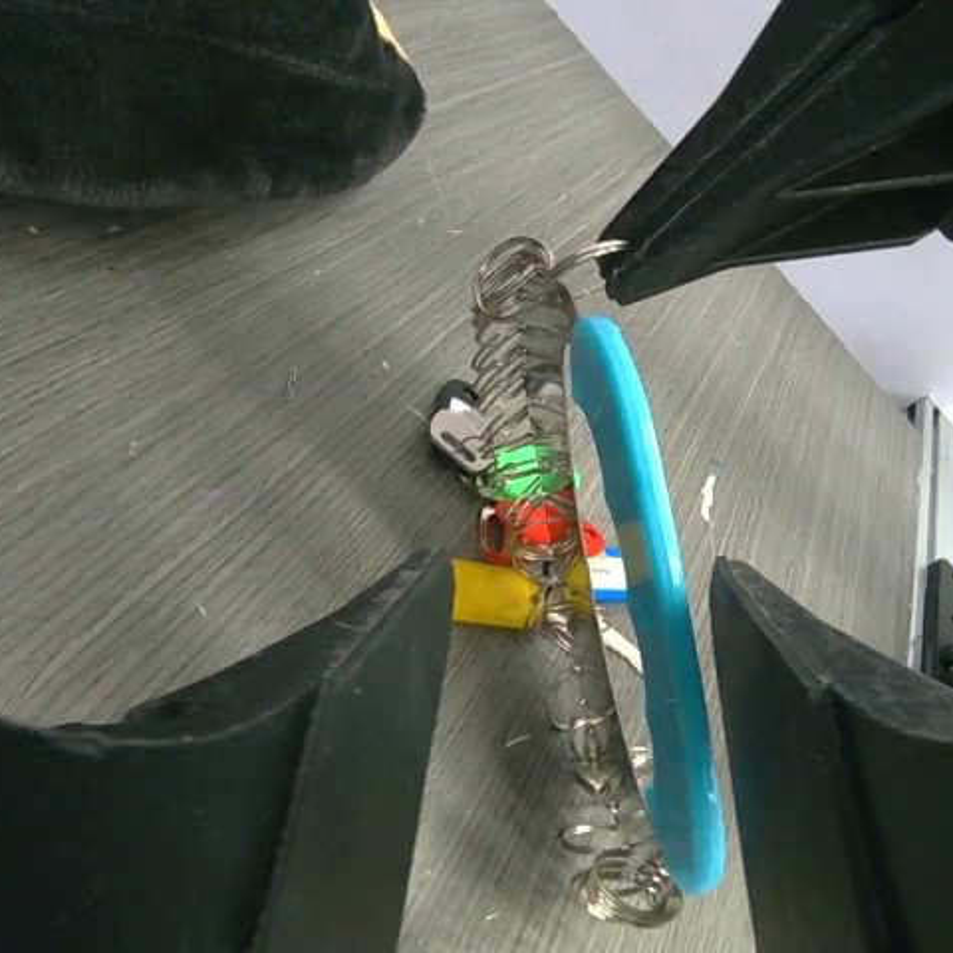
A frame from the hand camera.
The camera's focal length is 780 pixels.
Give me the fingertip distance to the light-blue curved handle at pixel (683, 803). (in cm)
4.6 centimetres
